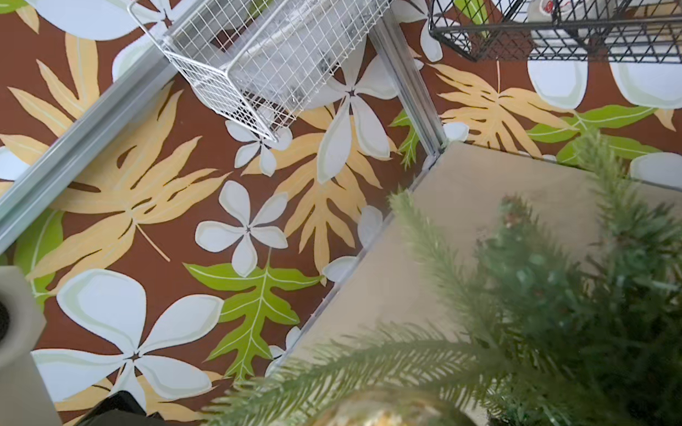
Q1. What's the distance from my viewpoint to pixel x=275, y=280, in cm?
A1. about 65.4 cm

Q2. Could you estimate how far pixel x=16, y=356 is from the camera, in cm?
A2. about 14.5 cm

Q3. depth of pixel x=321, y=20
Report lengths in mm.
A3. about 408 mm

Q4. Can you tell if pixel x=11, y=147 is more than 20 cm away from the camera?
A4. yep

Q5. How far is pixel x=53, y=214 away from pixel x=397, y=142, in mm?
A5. about 533 mm

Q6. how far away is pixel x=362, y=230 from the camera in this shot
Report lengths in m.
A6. about 0.743 m

